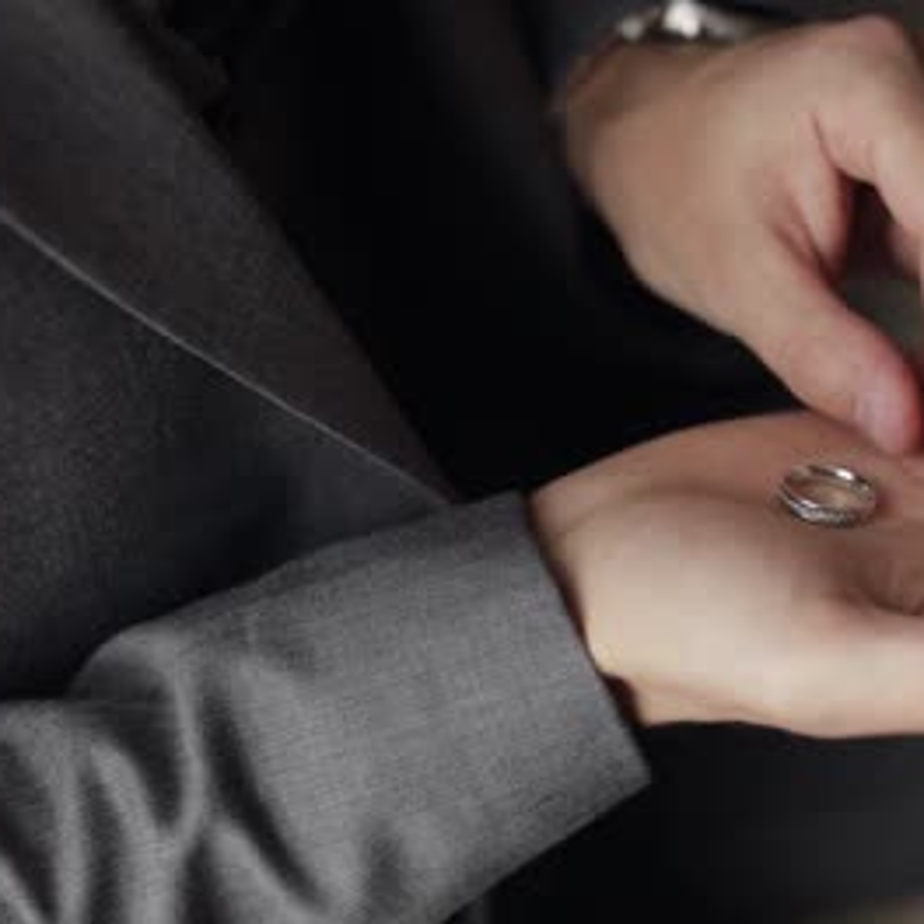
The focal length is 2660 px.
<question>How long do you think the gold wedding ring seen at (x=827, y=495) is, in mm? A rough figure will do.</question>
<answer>21</answer>
